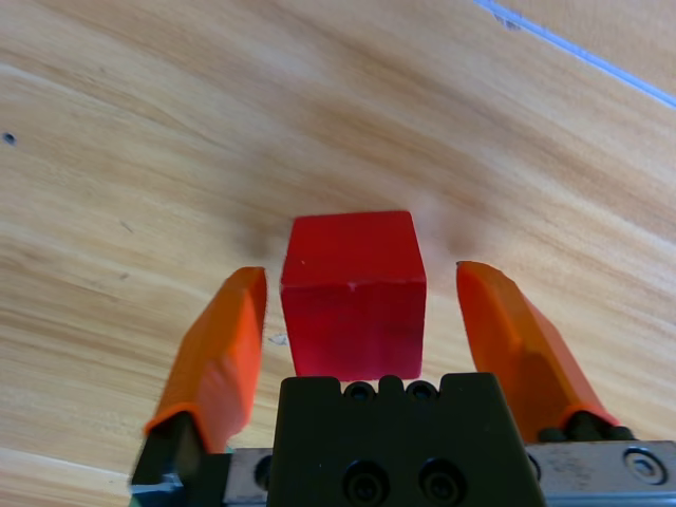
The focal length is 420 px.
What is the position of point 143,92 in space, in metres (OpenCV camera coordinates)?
(-0.058, -0.049, 0.123)

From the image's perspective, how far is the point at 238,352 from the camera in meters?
0.104

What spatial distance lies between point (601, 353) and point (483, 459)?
15.0cm

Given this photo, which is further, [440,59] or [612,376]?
[612,376]

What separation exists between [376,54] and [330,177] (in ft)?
0.131

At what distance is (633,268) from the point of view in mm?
156

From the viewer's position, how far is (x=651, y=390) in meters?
0.194

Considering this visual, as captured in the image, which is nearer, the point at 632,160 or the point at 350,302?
the point at 350,302

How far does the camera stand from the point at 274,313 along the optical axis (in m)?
0.171

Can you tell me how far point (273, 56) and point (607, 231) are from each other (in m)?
0.128

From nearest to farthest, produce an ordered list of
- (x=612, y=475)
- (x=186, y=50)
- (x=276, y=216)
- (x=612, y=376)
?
(x=612, y=475), (x=186, y=50), (x=276, y=216), (x=612, y=376)

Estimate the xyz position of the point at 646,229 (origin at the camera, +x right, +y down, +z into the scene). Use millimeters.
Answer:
(110, -10, 146)

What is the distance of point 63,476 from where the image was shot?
247 mm

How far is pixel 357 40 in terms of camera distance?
115mm

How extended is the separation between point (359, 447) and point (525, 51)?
0.112 m

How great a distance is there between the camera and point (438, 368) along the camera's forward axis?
0.616ft

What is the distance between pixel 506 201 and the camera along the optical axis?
0.141 m

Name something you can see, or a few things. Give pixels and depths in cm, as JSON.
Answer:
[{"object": "red cube", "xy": [353, 297], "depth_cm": 10.9}]
